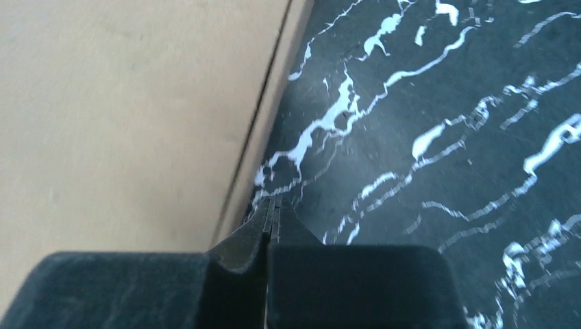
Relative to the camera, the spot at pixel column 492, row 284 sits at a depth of 20.3 cm.
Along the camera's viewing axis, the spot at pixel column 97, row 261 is 3.2 cm out.
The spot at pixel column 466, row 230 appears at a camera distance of 19.7 cm.
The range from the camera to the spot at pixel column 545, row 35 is 17.6 cm.
